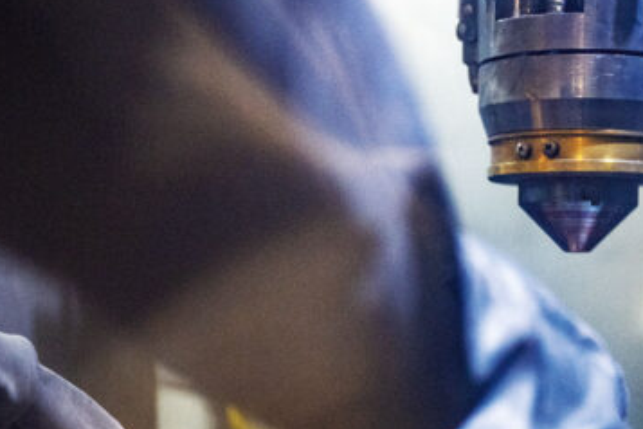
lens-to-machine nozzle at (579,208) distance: 113.1 centimeters
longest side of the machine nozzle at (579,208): 6.7 centimeters
